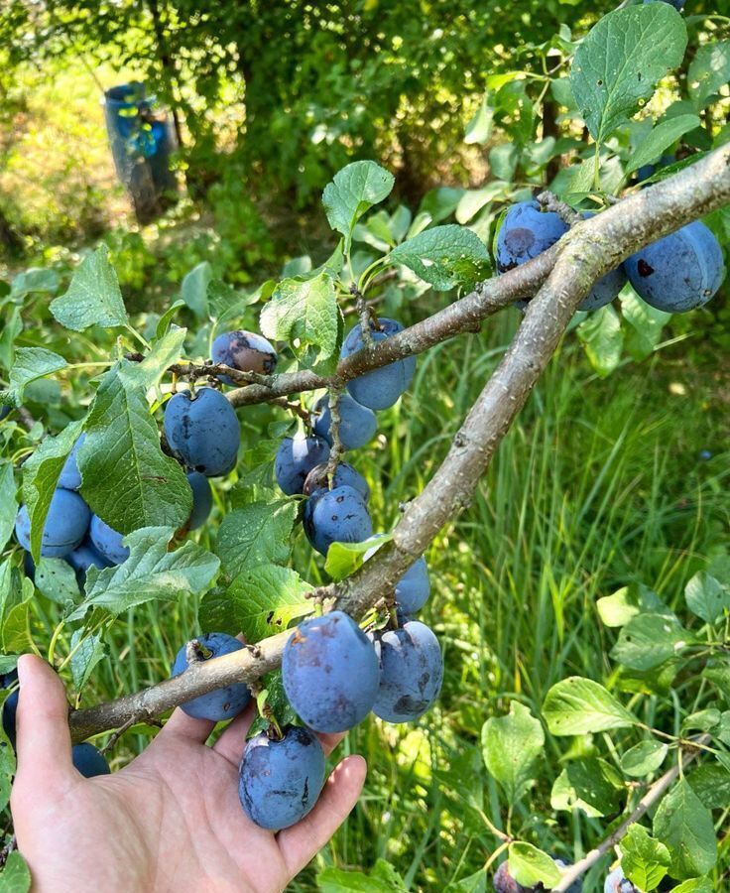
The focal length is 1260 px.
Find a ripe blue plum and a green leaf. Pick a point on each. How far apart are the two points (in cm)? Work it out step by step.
Ripe blue plum: at (330, 673), depth: about 46.4 cm
Green leaf: at (129, 459), depth: about 53.6 cm
Offset across the image: about 11.7 cm
Depth offset = 53.6 - 46.4 = 7.2 cm
Distance = sqrt(offset across the image^2 + depth offset^2) = sqrt(11.7^2 + 7.2^2) = 13.7 cm
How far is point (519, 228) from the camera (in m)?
0.548
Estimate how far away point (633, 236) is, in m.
0.489
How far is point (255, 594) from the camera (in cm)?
50.7
